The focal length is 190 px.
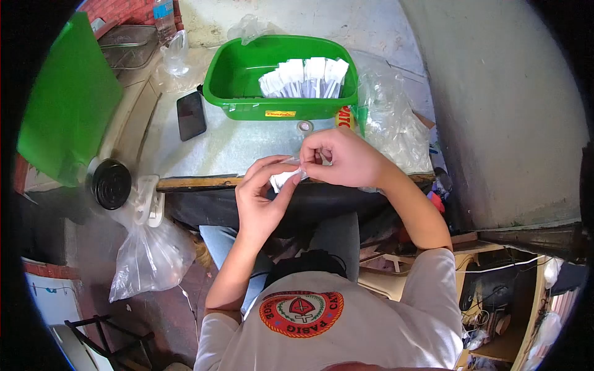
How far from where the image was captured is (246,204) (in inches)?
9.74

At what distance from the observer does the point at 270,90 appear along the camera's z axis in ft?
1.52

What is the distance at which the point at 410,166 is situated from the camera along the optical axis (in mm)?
467

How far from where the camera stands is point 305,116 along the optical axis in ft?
1.58

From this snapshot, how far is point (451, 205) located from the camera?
125.0cm

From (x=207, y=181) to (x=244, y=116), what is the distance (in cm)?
18.3

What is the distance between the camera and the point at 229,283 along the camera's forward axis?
28.4cm

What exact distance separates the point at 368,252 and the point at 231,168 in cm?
103.8

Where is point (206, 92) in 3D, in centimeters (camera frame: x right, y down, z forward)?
(-22.4, -22.2, 34.6)

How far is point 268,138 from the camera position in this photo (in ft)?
1.54

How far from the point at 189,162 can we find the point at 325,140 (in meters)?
0.37

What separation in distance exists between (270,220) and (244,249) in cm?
6.8

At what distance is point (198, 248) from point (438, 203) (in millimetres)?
1522

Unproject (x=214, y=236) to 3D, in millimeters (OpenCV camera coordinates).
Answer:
(-286, 146, 533)

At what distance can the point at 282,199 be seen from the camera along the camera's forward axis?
26.1 centimetres

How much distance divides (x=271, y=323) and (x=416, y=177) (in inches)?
20.82

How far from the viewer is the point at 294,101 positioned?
1.218 feet

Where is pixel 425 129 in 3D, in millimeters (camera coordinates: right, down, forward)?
(375, -191, 487)

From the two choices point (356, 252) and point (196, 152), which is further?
point (356, 252)
